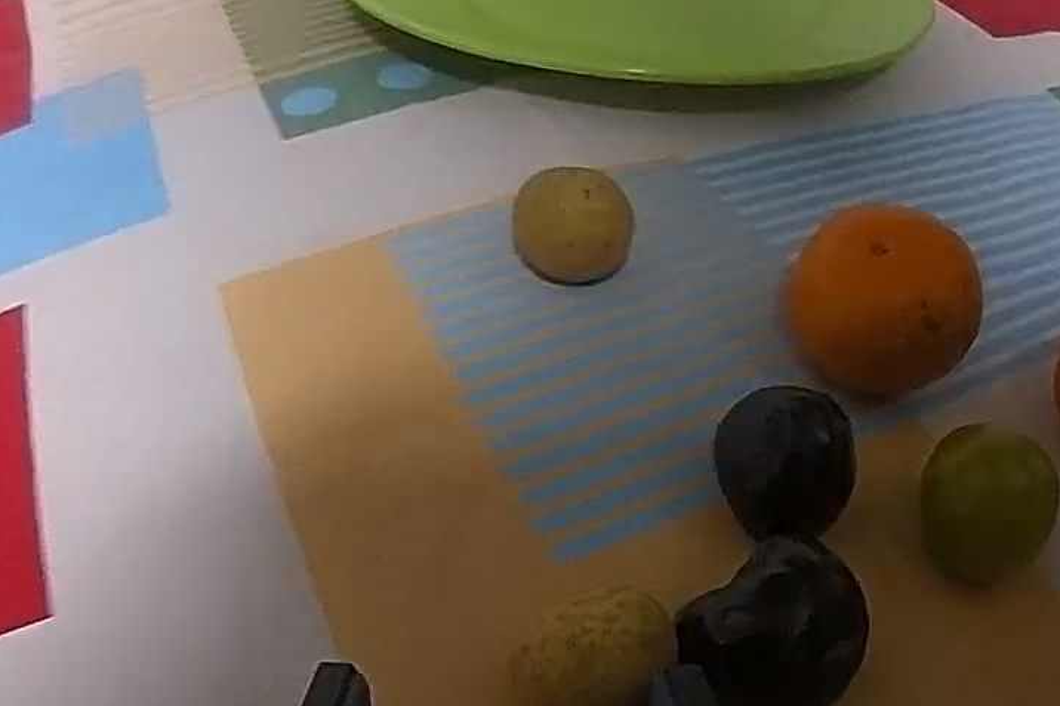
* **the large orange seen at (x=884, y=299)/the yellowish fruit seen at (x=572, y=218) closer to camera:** large orange
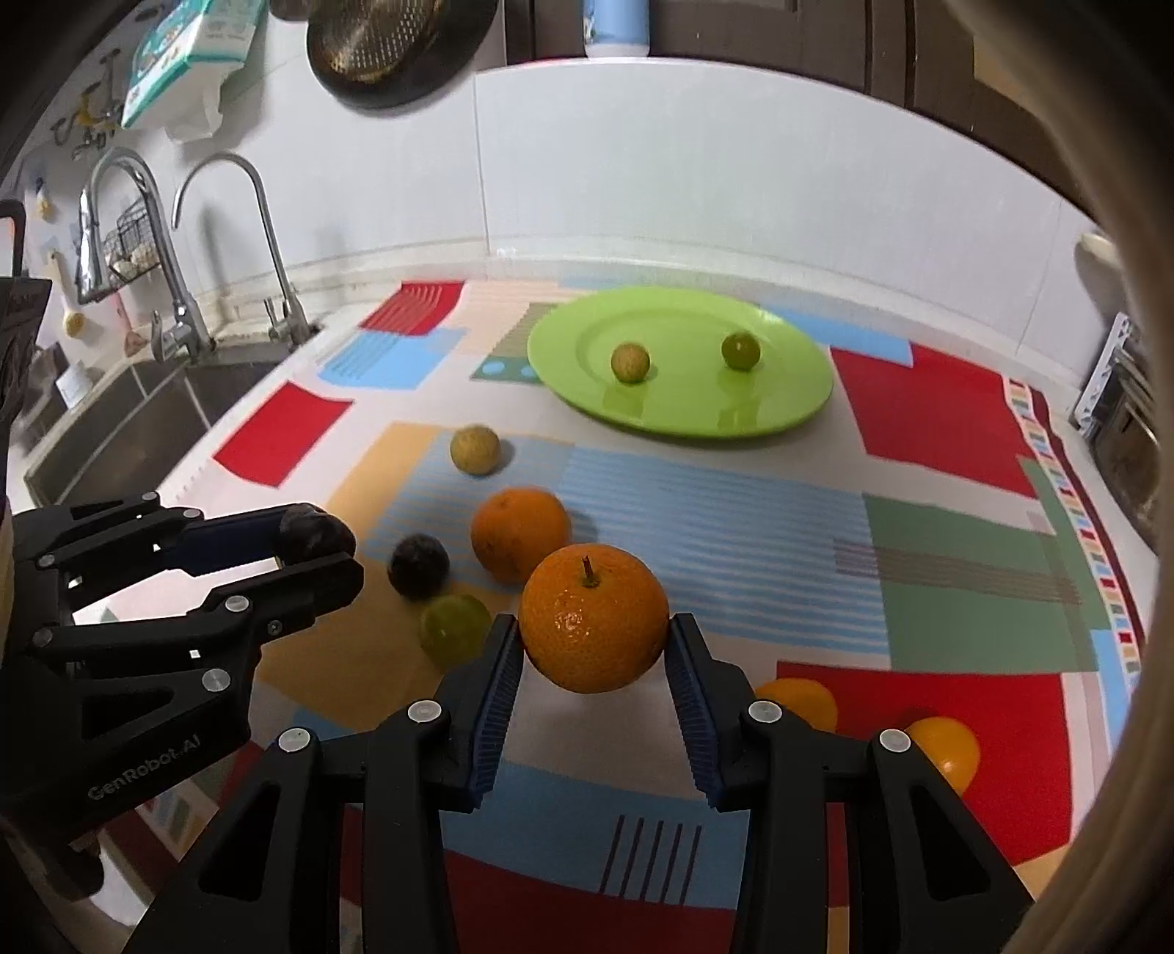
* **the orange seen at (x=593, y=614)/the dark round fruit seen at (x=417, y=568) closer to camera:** orange
